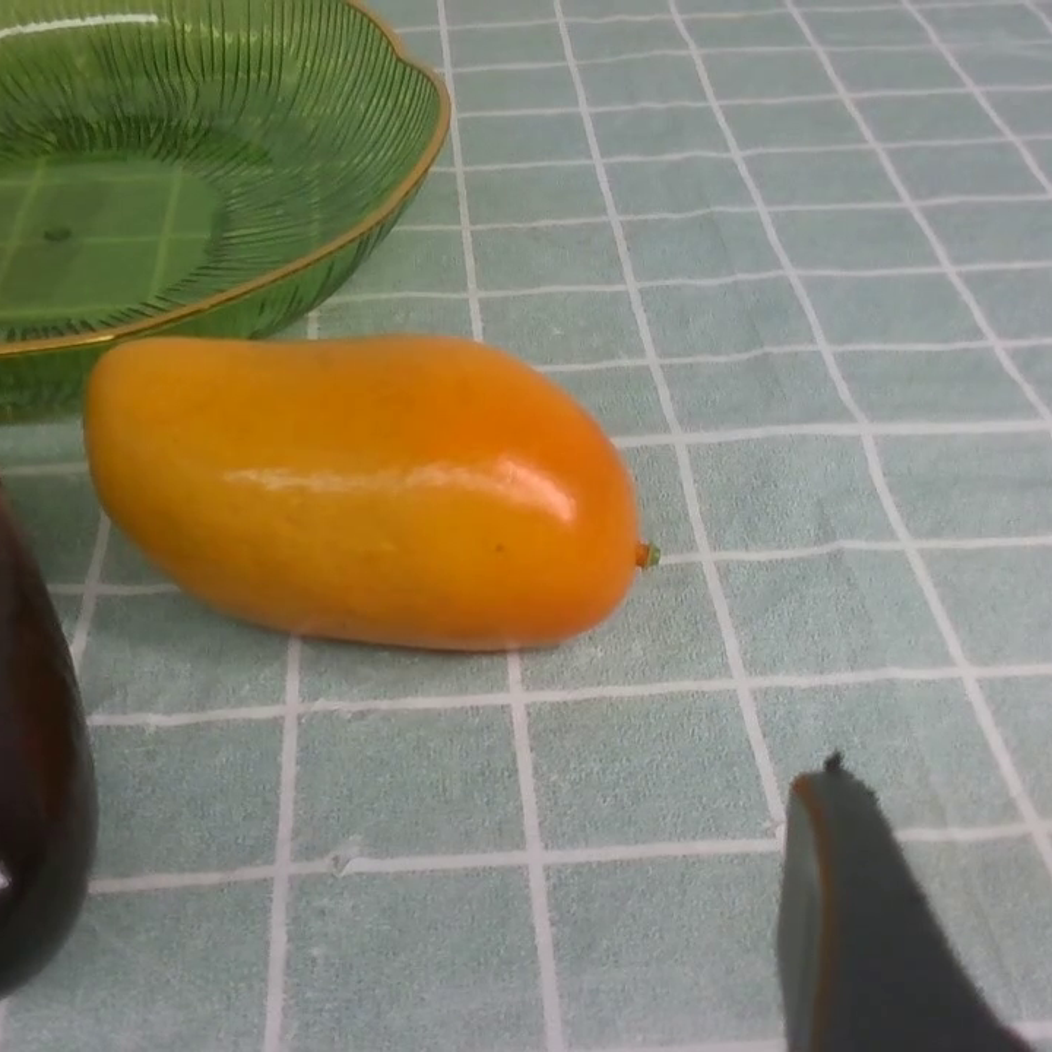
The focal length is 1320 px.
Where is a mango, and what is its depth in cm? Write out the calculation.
Pixel: (366, 491)
Edges: (98, 493), (634, 493)
Span in pixels = 634 - 98 = 536 px
Actual span: about 11.0 cm
Depth = focal length * actual span / span in pixels = 1320 * 11.0 / 536 = 27.1 cm
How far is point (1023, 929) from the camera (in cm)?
23.9
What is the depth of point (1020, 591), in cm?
30.0
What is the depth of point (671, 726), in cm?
27.4
